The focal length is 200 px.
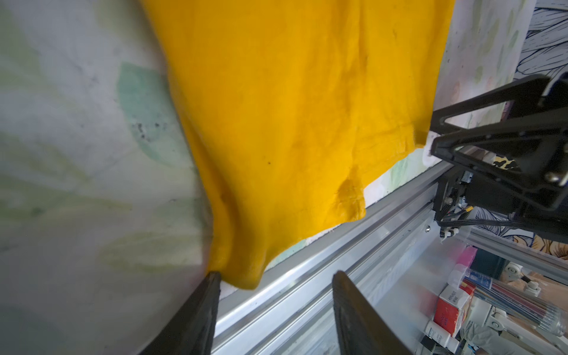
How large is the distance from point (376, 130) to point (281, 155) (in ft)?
0.273

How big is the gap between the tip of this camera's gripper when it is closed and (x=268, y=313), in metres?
0.051

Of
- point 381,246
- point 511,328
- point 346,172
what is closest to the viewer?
point 346,172

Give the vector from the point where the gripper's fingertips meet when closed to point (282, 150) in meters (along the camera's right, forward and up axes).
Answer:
(0.003, 0.001, 0.060)

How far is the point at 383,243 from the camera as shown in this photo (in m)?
0.216

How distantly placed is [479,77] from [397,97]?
0.802 ft

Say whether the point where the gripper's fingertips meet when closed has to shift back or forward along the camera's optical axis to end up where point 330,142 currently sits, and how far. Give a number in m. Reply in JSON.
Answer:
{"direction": "forward", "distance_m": 0.018}

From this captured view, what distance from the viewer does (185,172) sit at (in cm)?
7.8

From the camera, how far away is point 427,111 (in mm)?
175

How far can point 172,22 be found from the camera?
6.1 cm

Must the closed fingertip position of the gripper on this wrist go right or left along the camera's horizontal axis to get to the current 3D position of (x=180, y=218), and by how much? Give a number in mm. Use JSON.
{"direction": "left", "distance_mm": 39}

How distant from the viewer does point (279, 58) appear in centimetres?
8.2

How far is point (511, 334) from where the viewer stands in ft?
2.775

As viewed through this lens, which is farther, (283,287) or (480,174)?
(480,174)

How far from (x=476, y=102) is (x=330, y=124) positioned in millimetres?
167

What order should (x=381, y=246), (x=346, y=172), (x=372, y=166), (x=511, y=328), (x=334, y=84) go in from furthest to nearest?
(x=511, y=328)
(x=381, y=246)
(x=372, y=166)
(x=346, y=172)
(x=334, y=84)

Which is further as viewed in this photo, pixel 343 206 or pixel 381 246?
pixel 381 246

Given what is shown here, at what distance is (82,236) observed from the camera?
0.064m

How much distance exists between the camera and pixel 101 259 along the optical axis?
6.9cm

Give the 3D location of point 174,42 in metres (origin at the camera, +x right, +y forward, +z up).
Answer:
(-0.032, 0.062, 0.037)

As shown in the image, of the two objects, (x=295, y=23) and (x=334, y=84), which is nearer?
(x=295, y=23)

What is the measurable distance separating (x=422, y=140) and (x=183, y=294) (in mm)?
218

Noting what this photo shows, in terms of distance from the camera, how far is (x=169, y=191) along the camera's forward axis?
3.01 inches

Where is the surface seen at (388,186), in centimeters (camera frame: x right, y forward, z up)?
(10.6, 19.0, -1.4)

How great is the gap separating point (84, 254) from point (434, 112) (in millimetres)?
264

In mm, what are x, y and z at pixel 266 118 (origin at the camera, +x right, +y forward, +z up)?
(-4, 86, 21)

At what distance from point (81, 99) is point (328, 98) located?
0.097 meters
